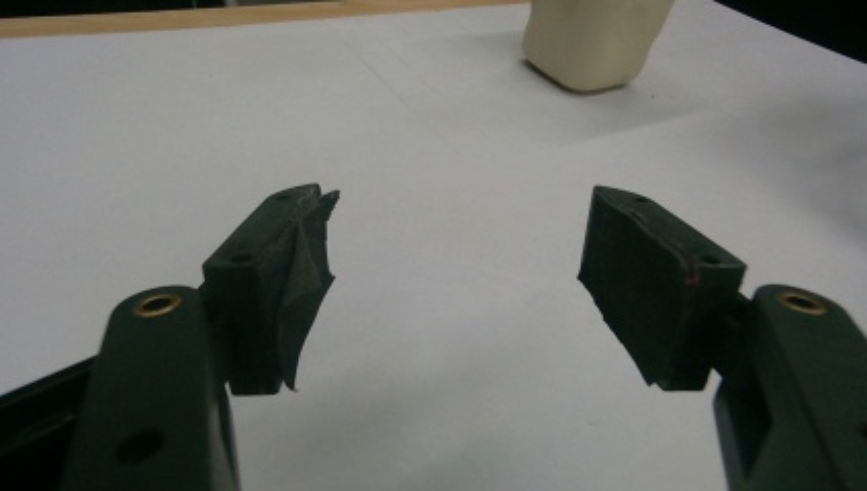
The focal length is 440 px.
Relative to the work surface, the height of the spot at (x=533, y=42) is 1 inch.
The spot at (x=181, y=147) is 0 inches above the work surface.
